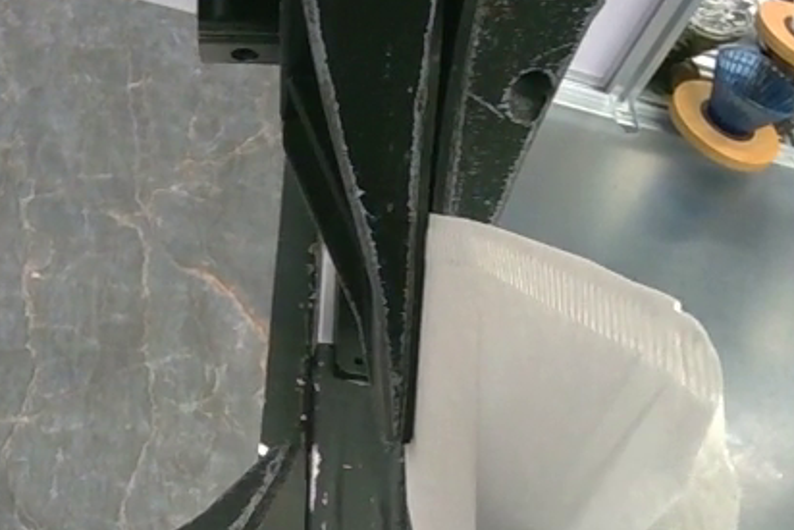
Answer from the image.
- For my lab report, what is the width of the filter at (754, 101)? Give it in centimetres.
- About 7.9 centimetres across.
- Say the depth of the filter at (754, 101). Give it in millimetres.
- Its depth is about 822 millimetres.
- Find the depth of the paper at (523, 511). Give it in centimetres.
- Approximately 10.7 centimetres.
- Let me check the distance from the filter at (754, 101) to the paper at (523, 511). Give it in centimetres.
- Estimated: 83.4 centimetres.
